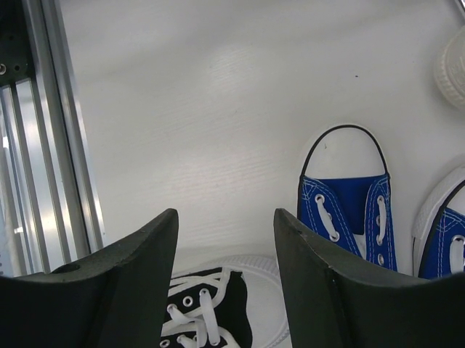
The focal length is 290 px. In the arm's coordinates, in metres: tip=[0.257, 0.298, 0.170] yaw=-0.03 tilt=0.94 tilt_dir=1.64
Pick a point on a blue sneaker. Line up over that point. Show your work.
Blue sneaker: pixel (349, 210)
Going straight down, the gripper lands at: (246, 203)
Gap right in the image ≈ 0.093 m
Gap up in the image ≈ -0.004 m
Image right, in the arm's axes = (cos(yaw), sin(yaw)) = (cos(-0.03), sin(-0.03)) = (1.000, -0.030)
Image up, in the arm's axes = (-sin(yaw), cos(yaw)) = (0.030, 1.000)
Move = gap right * image right + gap up * image up = 0.093 * (1.000, -0.030) + (-0.004) * (0.030, 1.000) = (0.093, -0.007) m
Goal = tip + move = (0.257, 0.298) + (0.093, -0.007) = (0.350, 0.291) m
Length of the move = sqrt(0.093^2 + (-0.007)^2) = 0.093 m
Lined up before moving (within 0.02 m)? 0.093 >= 0.02, so no
